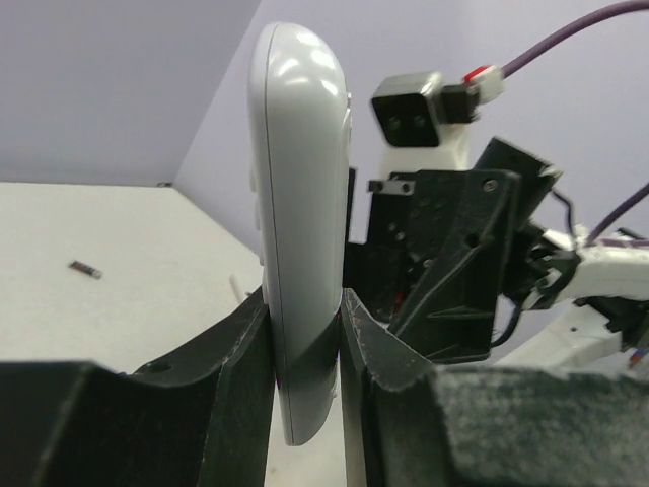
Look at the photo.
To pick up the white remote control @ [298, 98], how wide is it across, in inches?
0.8 in.

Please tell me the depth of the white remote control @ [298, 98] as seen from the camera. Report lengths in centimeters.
8.0 cm.

